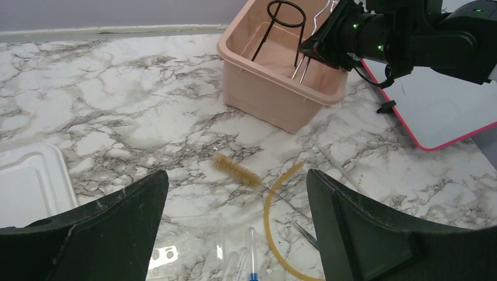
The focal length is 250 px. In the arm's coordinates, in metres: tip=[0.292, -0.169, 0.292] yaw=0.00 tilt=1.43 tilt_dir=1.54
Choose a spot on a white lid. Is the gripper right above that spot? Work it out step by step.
White lid: at (37, 193)
Going straight down, the gripper lands at: (204, 251)
Gap right in the image ≈ -0.241 m
Gap up in the image ≈ 0.066 m
Image right, in the arm's axes = (cos(yaw), sin(yaw)) = (cos(0.00), sin(0.00)) = (1.000, 0.000)
Image up, in the arm's axes = (-sin(yaw), cos(yaw)) = (0.000, 1.000)
Move = gap right · image right + gap up · image up = -0.241 · (1.000, 0.000) + 0.066 · (0.000, 1.000) = (-0.241, 0.066) m
New position = tip + move = (0.292, -0.169) + (-0.241, 0.066) = (0.051, -0.103) m
Length of the move = √((-0.241)² + 0.066²) = 0.250 m
Lined up (within 0.02 m)? 0.250 ≥ 0.02, so no
